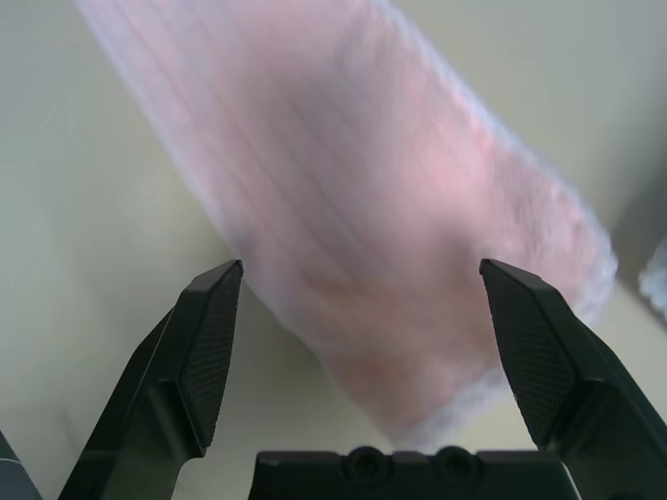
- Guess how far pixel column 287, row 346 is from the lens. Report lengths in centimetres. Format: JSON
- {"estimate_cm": 17.5}
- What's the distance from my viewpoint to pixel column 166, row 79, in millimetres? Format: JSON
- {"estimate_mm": 193}
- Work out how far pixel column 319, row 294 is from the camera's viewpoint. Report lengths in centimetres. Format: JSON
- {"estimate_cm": 17.5}
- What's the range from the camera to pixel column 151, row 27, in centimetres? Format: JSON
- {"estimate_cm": 19.7}
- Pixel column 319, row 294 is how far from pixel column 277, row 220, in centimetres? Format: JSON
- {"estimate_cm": 3.7}
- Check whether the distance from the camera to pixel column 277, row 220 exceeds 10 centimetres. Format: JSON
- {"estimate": true}
